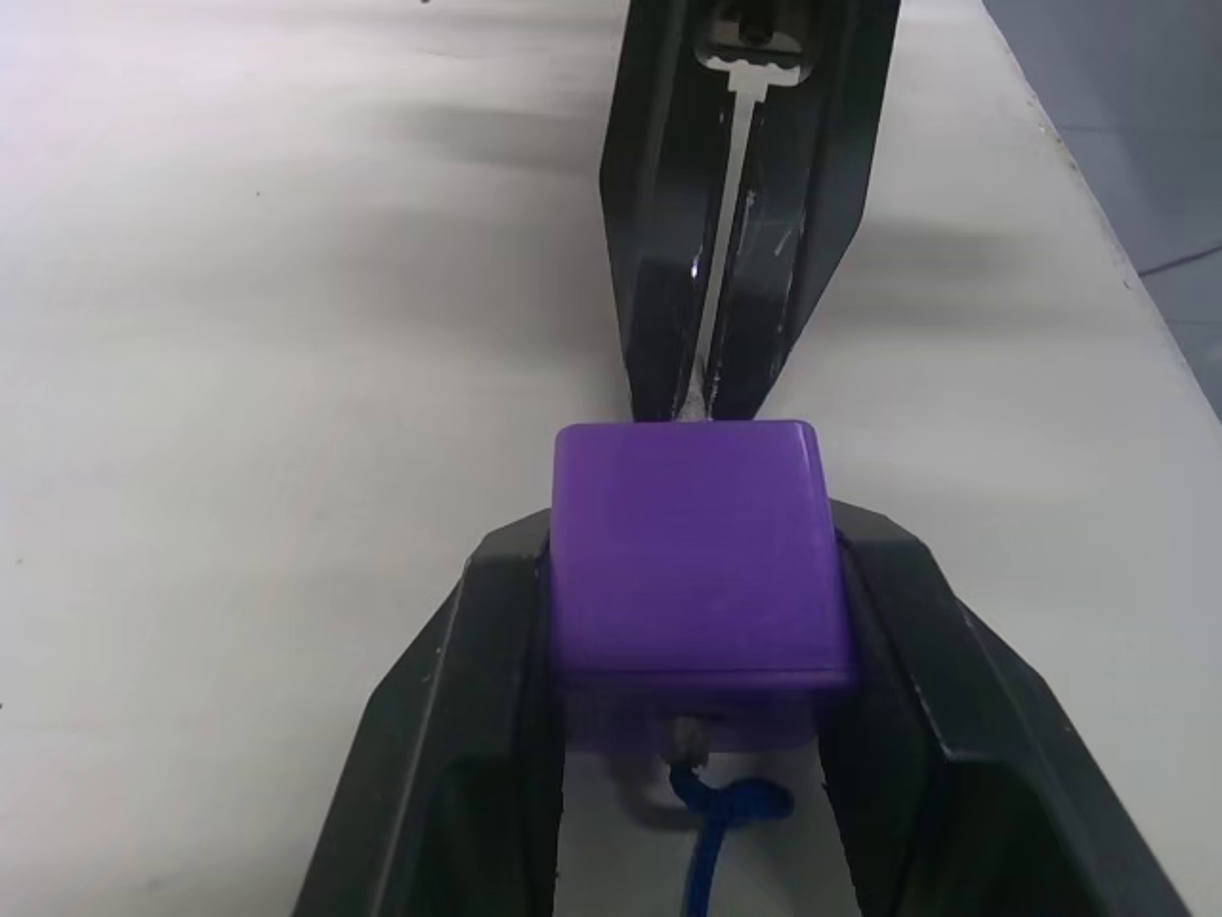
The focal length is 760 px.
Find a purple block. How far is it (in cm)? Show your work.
Location: (697, 600)
Endpoints: (697, 422), (703, 716)
Apparent size = sqrt((703 - 697)^2 + (716 - 422)^2) = 294 px
Physical size ≈ 3.0 cm
Distance from the camera = focal length * physical size / apparent size = 760 * 3.0 / 294 = 7.8 cm
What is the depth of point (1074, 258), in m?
0.13
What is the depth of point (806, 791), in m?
0.08
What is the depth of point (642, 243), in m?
0.09
